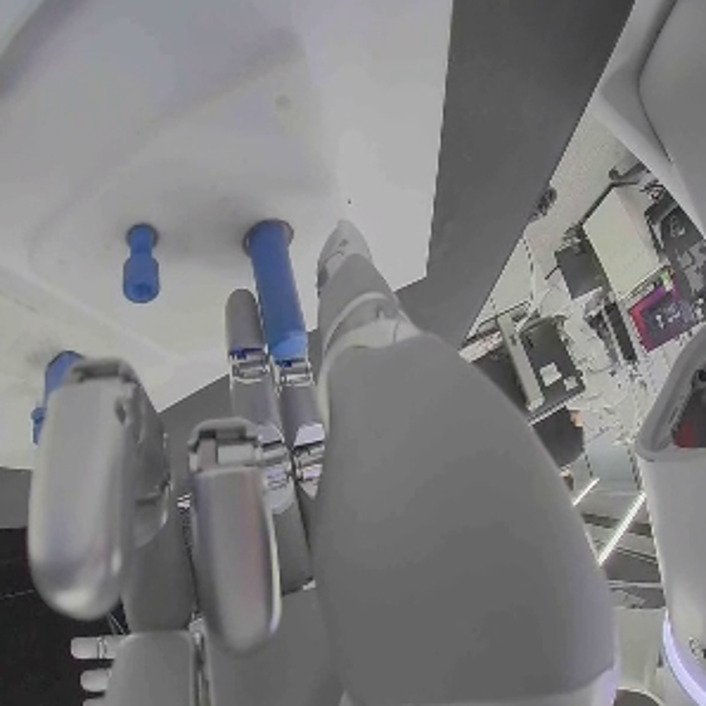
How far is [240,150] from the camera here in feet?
0.32

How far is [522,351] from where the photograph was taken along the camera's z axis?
1.25 m

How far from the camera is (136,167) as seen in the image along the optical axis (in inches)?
3.26

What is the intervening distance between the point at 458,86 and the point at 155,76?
107 millimetres

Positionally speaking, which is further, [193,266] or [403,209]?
[403,209]

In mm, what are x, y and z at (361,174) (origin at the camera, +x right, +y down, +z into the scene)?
(3, -62, 131)

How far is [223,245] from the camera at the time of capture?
128 millimetres

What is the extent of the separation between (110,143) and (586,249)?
9.409 ft

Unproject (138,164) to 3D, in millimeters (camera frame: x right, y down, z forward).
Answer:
(-67, -48, 82)

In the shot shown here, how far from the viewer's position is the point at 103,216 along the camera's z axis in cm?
8.9

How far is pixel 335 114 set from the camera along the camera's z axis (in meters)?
0.10

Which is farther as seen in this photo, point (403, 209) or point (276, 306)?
point (403, 209)

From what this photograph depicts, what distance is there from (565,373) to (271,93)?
1534 millimetres

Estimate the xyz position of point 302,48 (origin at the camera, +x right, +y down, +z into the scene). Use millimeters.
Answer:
(-16, -72, 79)

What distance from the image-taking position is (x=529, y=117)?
0.435 feet

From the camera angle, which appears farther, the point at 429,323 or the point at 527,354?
the point at 527,354

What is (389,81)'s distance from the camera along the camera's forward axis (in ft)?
0.32

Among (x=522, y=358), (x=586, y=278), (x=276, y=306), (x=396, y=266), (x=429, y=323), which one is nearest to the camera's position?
(x=276, y=306)

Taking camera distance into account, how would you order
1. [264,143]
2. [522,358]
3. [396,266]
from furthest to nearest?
[522,358] > [396,266] > [264,143]

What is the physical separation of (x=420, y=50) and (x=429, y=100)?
0.069 ft

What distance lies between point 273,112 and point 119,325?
11.1 centimetres

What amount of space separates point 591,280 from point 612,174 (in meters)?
0.73

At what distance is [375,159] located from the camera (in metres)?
0.13
